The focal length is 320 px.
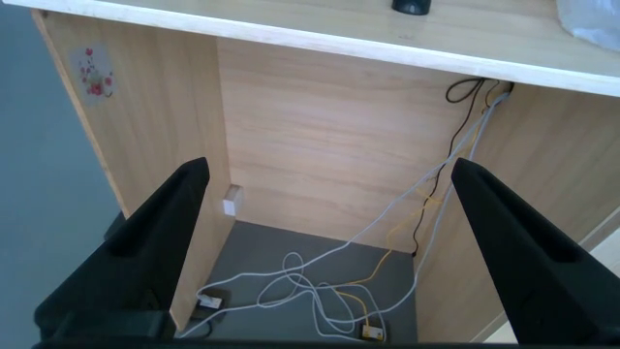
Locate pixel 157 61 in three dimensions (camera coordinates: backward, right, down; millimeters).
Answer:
(-590, -286, -218)

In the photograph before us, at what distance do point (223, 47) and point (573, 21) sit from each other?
73.5cm

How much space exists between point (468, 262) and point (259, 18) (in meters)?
0.80

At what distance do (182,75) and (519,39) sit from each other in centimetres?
62.4

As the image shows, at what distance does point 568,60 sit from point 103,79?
565 millimetres

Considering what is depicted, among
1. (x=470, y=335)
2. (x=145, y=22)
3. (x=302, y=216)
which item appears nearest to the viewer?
(x=145, y=22)

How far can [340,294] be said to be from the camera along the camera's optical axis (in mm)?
1159

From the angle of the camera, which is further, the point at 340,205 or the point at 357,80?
the point at 340,205

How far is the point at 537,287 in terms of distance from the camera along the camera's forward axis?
0.277ft

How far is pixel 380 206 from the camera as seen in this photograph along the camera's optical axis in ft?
3.80

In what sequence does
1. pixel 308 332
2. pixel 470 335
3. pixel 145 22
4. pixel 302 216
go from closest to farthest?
pixel 145 22
pixel 470 335
pixel 308 332
pixel 302 216

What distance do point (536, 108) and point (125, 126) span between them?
2.629ft

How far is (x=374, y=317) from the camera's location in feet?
3.65

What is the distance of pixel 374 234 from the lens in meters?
1.25

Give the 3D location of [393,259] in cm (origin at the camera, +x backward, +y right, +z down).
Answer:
(-125.4, 32.6, 31.9)

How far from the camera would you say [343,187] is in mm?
1127

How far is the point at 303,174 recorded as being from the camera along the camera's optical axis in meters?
1.11

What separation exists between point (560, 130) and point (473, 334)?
1.646ft

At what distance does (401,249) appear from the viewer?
4.231 feet

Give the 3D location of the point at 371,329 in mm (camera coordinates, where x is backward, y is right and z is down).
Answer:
(-1080, 206, 513)

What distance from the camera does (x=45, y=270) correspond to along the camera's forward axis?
1075mm

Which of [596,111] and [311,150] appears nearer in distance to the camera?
[596,111]

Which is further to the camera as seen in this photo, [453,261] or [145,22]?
[453,261]
